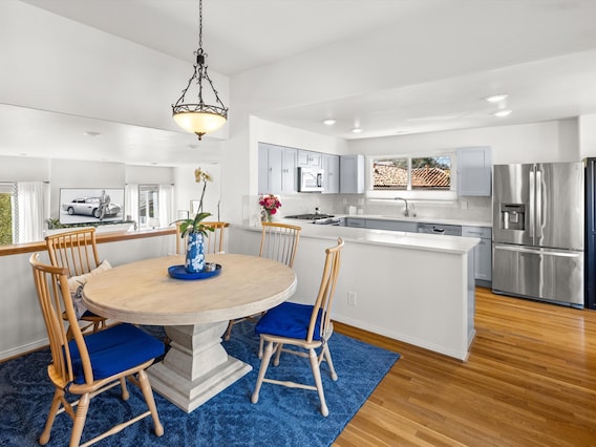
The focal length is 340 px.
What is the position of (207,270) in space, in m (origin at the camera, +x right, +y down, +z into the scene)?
(-0.62, 0.32, 2.30)

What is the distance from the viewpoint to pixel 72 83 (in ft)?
8.87

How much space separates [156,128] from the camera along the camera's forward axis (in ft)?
11.0

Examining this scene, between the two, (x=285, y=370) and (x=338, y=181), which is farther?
(x=338, y=181)

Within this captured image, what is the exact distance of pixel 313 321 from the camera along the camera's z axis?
1.93m

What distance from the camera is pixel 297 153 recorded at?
5.07 m

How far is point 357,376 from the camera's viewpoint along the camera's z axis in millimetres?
2384

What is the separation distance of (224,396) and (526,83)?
11.3 ft

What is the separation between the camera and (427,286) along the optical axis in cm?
279

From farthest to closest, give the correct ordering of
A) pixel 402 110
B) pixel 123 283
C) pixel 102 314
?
pixel 402 110 → pixel 123 283 → pixel 102 314

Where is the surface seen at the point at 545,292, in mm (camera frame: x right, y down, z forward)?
(2966, 826, 4081)

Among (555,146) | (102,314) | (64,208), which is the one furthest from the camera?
(64,208)

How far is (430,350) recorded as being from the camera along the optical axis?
2.79m

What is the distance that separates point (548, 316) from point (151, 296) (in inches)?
158

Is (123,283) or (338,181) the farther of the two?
(338,181)

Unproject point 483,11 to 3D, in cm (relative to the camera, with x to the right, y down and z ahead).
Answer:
(131, -150, 240)

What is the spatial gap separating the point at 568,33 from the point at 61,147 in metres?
6.37

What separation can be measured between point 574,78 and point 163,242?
161 inches

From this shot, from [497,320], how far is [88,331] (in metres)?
4.00

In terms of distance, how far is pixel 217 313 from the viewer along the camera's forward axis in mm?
1641

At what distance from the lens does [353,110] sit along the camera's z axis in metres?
3.82

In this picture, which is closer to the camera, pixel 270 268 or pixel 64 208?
pixel 270 268

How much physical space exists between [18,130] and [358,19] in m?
3.70
